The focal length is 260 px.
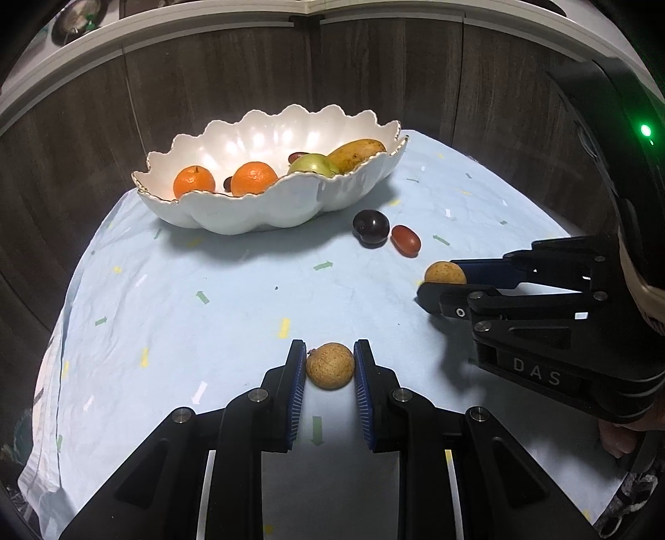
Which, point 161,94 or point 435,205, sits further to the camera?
point 161,94

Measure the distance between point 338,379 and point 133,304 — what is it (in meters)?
0.165

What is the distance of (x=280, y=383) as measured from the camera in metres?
0.085

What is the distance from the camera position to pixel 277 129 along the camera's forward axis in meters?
0.315

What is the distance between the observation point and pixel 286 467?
92 millimetres

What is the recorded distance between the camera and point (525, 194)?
35.5cm

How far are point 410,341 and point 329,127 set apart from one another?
29.8cm

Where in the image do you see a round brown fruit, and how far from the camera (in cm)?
(330,366), 10.7 cm

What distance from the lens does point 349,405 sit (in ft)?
0.373

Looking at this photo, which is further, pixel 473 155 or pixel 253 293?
pixel 473 155

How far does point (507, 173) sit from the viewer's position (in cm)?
35.9

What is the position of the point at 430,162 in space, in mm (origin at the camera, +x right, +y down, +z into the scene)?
(140, -166, 308)

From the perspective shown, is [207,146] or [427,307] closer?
[427,307]

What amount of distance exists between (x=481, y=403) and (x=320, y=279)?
0.126m

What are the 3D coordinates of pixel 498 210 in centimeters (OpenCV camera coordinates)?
(18.4, -7.9, 22.8)

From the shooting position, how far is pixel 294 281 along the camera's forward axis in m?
0.171

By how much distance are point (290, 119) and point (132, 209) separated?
0.840 feet

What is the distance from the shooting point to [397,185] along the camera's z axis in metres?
0.261
